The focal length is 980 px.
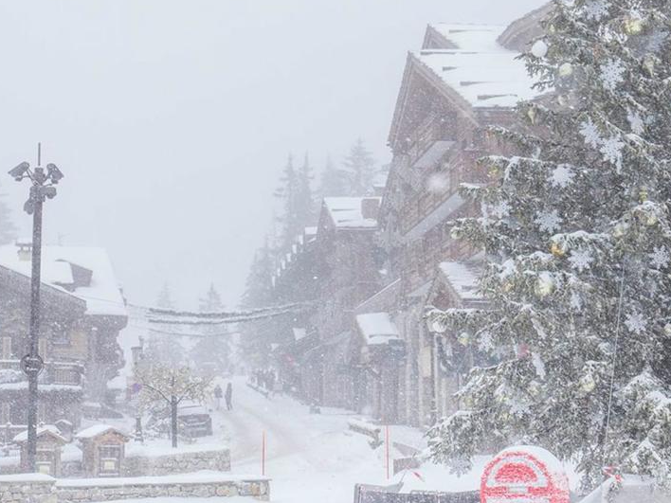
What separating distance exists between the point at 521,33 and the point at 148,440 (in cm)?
1952

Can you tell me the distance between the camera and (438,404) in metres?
31.0

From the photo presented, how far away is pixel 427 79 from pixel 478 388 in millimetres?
17890

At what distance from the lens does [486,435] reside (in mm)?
14860

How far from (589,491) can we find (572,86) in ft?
19.8

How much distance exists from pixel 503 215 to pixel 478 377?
8.12 feet

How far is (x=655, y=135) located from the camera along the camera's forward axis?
579 inches

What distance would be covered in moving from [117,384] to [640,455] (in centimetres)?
4470

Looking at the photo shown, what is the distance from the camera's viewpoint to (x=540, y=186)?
14.8 metres

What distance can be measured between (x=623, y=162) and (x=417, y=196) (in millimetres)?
21771

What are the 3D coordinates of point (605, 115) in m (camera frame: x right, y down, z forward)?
(3.80, -1.93, 14.17)

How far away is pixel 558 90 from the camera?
50.6 feet

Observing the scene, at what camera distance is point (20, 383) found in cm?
3842

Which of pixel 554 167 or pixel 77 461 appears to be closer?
pixel 554 167

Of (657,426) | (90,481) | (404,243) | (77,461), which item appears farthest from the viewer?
(404,243)

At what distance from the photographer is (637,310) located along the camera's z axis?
1428cm

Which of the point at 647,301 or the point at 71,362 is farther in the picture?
the point at 71,362

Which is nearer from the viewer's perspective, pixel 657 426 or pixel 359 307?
pixel 657 426

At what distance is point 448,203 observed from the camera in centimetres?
3143

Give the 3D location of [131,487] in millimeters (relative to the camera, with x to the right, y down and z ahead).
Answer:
(-4047, 4677, 19353)

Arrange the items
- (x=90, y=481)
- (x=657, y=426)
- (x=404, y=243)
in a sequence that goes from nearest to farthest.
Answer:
(x=657, y=426)
(x=90, y=481)
(x=404, y=243)

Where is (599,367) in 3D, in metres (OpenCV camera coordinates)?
(3.56, 1.56, 13.62)

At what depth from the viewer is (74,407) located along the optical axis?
3953 cm
